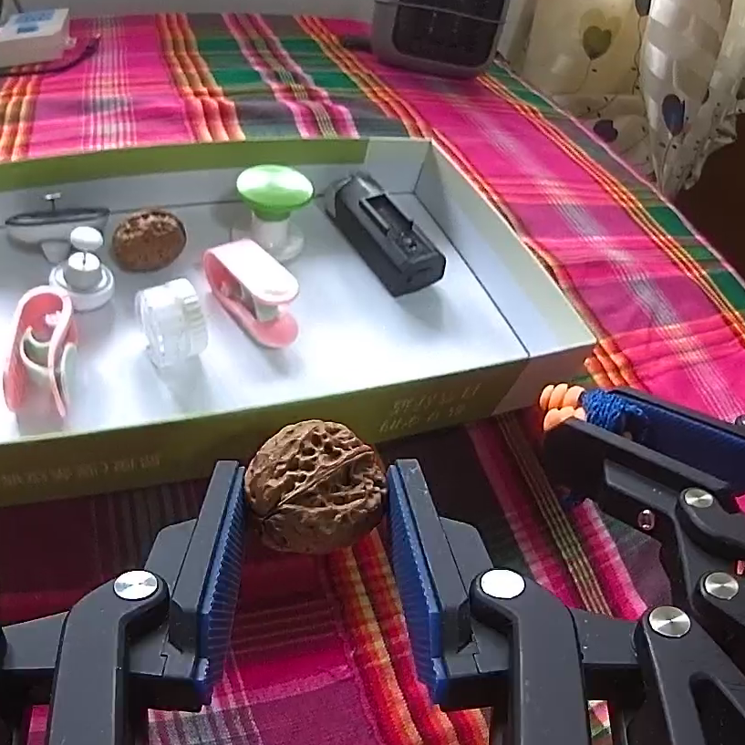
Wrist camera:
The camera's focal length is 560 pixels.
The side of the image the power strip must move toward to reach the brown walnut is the right.
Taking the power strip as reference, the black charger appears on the right side in the photo.
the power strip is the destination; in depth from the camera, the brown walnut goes farther
